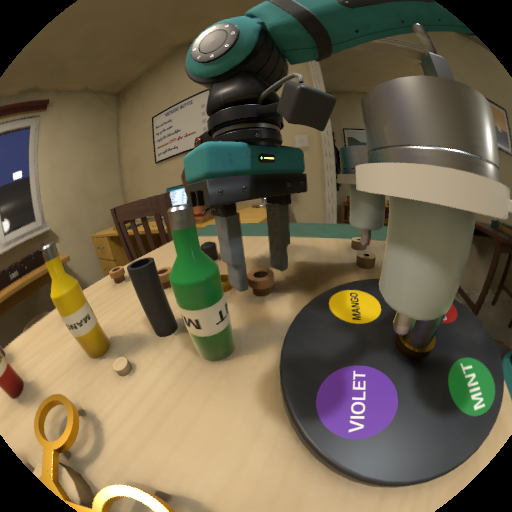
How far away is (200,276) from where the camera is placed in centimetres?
9.9

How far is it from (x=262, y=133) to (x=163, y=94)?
76.99 inches

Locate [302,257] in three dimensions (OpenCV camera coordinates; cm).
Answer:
(7.2, 0.2, 28.5)

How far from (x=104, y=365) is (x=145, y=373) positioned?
0.159ft

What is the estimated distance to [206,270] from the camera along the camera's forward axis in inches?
4.02

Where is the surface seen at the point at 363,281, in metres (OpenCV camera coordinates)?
(0.114, 0.027, 0.176)

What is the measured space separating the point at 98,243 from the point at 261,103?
1.81 metres

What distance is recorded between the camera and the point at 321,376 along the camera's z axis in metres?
0.09

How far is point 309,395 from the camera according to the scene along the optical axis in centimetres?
7.9

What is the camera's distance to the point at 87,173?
1.27 metres

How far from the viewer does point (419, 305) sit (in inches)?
1.27

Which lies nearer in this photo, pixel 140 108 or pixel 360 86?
pixel 140 108

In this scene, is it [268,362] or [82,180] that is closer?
[268,362]

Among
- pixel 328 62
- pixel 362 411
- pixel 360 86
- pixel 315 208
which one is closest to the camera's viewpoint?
pixel 362 411

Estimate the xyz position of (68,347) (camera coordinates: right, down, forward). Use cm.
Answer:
(-20.9, 10.2, 11.5)

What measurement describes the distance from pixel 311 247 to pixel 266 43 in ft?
0.98

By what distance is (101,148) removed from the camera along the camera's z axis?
1348 mm

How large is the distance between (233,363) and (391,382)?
0.353ft

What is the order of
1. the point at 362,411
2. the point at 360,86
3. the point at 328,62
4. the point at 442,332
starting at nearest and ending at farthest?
the point at 362,411
the point at 442,332
the point at 328,62
the point at 360,86

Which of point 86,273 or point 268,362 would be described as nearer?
point 268,362

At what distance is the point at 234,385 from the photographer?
103mm

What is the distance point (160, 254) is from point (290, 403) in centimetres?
38.0

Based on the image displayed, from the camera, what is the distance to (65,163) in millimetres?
996
